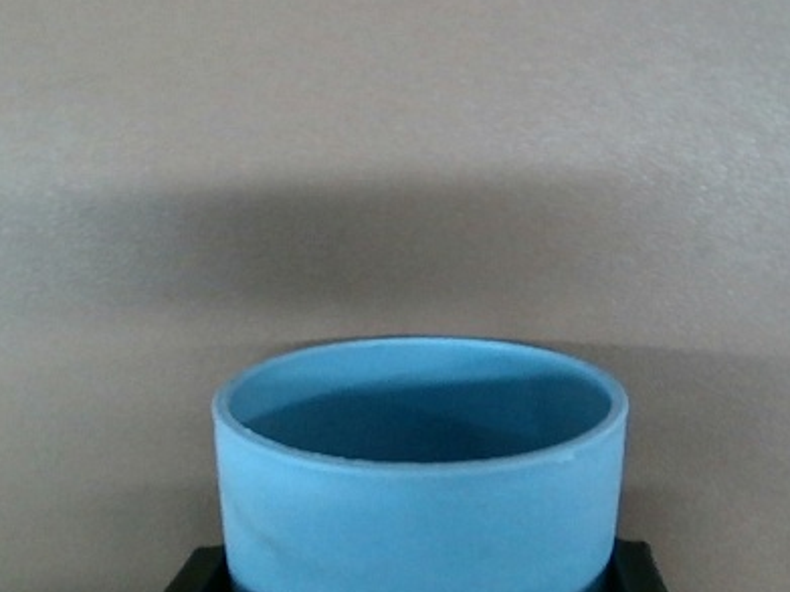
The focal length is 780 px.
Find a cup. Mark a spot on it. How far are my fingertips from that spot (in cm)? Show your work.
Where the fingertips would meet: pixel (422, 570), depth ≈ 16.4 cm
Cup: pixel (421, 485), depth ≈ 12.2 cm
Forward = object depth - fingertip depth = 12.2 - 16.4 = -4.2 cm
Right of the fingertips ≈ 0.3 cm
Down from the fingertips ≈ -2.9 cm
Total distance = sqrt(forward^2 + right^2 + down^2) = sqrt((-4.2)^2 + 0.3^2 + (-2.9)^2) = 5.1 cm
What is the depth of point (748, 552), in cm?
18.2
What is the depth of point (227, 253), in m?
0.186
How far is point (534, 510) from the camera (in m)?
0.127
